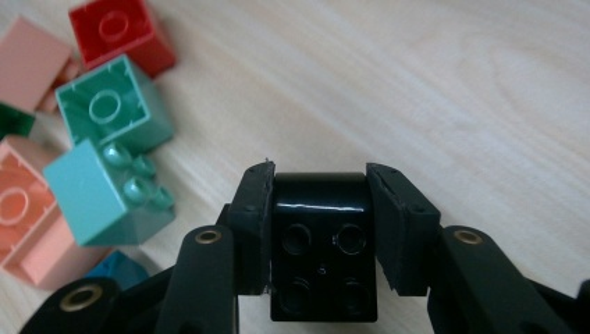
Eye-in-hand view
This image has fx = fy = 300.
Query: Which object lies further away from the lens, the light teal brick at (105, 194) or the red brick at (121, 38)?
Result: red brick
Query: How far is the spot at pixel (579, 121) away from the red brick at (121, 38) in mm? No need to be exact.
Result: 187
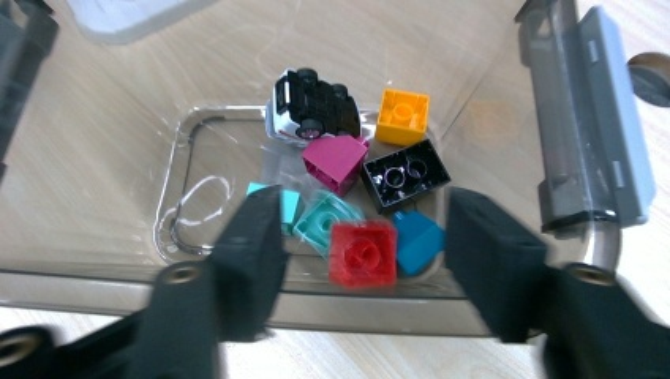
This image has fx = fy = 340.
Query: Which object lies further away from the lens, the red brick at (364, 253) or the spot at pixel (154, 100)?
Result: spot at pixel (154, 100)
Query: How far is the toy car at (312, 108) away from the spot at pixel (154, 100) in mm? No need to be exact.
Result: 147
